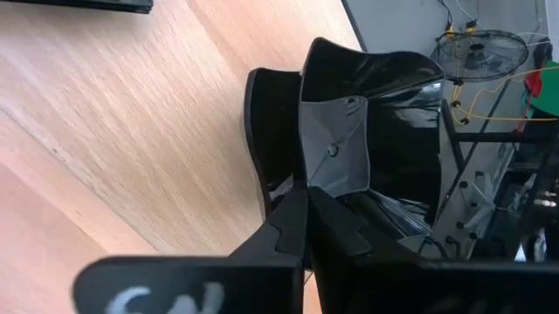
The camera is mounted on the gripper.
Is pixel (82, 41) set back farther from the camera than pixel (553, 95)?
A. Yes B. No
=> B
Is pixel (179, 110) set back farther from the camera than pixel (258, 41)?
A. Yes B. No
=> B
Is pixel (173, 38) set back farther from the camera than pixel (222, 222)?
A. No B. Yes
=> A
